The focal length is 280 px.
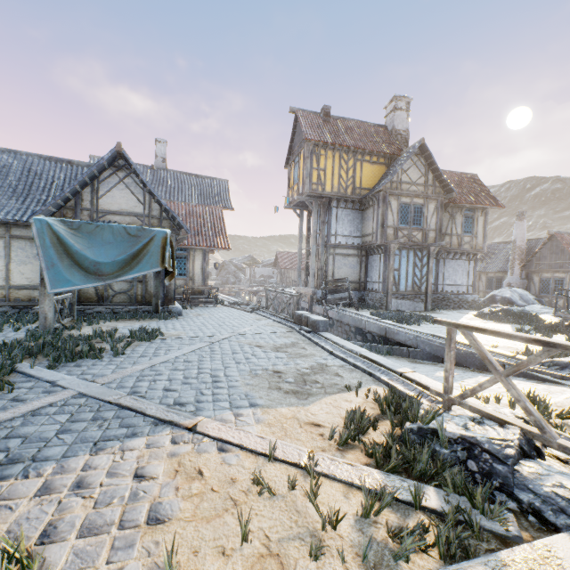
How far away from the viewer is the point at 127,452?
2.96 meters

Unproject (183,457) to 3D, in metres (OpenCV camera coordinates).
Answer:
(-1.05, 1.77, 2.92)

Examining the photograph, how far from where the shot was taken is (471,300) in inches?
787

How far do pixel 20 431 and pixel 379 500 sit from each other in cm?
393

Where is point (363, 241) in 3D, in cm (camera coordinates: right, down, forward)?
(519, -284, 1875)

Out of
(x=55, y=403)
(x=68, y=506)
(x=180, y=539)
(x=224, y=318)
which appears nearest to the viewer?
(x=180, y=539)

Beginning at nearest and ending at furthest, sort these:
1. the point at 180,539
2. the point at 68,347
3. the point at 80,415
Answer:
1. the point at 180,539
2. the point at 80,415
3. the point at 68,347

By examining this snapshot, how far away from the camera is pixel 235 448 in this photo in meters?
3.11

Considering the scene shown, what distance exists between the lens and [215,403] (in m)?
4.16

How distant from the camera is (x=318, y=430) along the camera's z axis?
353 cm

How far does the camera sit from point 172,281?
11945 millimetres

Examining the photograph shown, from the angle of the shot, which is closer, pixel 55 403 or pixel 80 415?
pixel 80 415

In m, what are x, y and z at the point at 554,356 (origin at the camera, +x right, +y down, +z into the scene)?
(6.62, 1.76, 7.01)

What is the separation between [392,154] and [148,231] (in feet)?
53.4

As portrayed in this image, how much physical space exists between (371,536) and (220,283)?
194 ft

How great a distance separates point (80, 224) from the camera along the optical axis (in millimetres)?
7707

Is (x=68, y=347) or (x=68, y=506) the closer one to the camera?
(x=68, y=506)

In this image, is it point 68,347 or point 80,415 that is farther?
point 68,347

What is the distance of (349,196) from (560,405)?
15.6 metres

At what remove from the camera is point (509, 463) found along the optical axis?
259cm

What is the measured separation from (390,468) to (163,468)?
7.20 ft

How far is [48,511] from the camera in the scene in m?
2.21

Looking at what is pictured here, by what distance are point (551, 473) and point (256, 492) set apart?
265 centimetres
